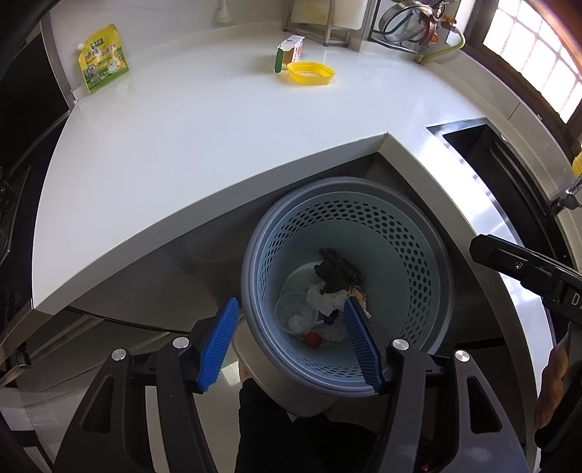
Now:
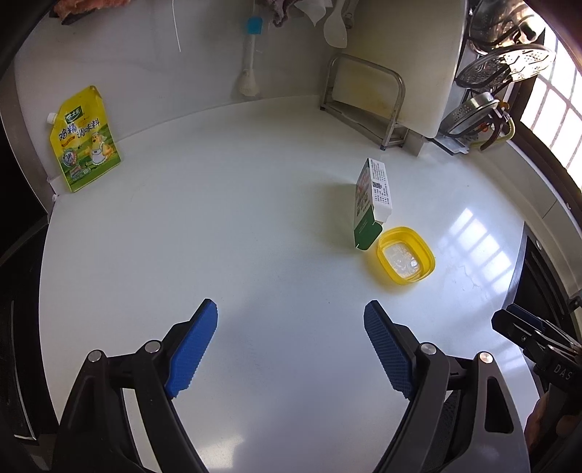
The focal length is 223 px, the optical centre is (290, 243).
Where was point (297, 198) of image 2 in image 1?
[242, 59]
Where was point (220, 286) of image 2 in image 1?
[181, 89]
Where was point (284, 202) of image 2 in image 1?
[233, 61]
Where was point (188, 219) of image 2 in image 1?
[171, 75]
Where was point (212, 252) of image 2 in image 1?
[181, 81]
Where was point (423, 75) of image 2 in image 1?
out of view
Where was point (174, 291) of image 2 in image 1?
[154, 97]
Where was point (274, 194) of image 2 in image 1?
[228, 60]
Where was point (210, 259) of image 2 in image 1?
[180, 83]
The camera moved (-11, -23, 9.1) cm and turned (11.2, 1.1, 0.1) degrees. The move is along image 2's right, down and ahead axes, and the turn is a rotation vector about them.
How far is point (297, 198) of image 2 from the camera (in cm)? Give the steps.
Match in image 1: (242, 59)
Lens distortion: too large to triangulate
Depth by eye: about 29.0 cm
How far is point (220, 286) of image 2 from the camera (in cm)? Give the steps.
Match in image 1: (181, 89)
Lens distortion: too large to triangulate
Depth by eye: about 20.8 cm
